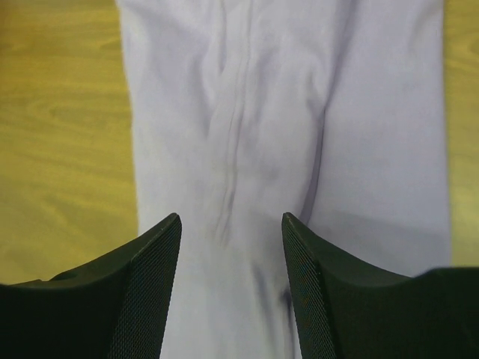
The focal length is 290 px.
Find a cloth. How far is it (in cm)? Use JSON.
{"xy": [277, 106], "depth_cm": 20.5}
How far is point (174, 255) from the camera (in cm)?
13.4
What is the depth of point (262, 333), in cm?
20.7
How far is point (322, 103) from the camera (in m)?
0.193
